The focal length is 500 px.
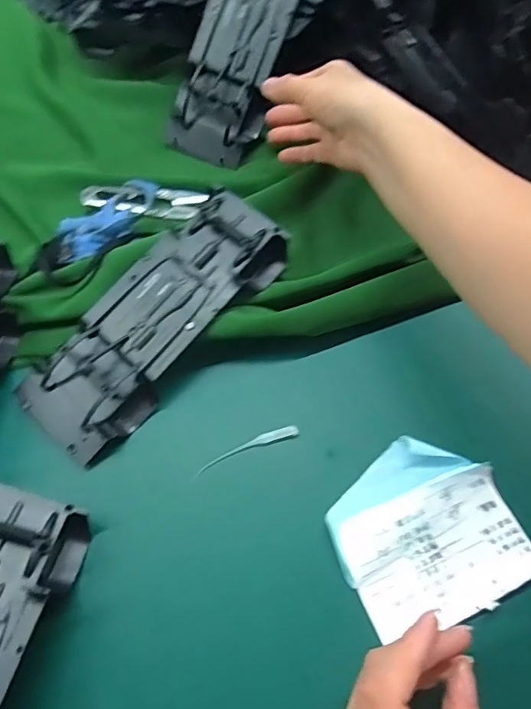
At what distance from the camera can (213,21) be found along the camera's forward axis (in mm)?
396

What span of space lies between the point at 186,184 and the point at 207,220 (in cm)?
8.8

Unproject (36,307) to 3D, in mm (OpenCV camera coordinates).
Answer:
(-155, -32, 337)

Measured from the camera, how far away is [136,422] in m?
0.32

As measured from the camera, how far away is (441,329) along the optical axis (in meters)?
0.36

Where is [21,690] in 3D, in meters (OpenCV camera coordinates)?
(-0.117, 0.161, 0.239)

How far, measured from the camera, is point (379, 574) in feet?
0.90

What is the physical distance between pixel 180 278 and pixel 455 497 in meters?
0.21

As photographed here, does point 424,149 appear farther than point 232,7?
No

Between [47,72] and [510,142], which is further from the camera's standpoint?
[47,72]

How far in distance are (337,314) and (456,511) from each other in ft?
0.45

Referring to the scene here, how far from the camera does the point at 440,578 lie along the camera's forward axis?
0.894 feet

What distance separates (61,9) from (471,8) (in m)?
0.40

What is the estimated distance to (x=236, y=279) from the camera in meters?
0.32

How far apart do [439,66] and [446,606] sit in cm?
39.1

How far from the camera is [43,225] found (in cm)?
38.5

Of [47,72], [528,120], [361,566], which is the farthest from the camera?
[47,72]

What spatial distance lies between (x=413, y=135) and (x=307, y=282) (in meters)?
0.11

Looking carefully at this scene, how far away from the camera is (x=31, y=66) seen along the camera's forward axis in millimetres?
475

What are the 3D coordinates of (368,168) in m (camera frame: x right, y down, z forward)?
(0.064, -0.116, 0.312)

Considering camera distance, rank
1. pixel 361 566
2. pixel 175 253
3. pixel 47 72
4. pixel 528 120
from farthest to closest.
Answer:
pixel 47 72 → pixel 528 120 → pixel 175 253 → pixel 361 566

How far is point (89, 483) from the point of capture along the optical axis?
0.30 metres

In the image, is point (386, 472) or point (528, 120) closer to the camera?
point (386, 472)
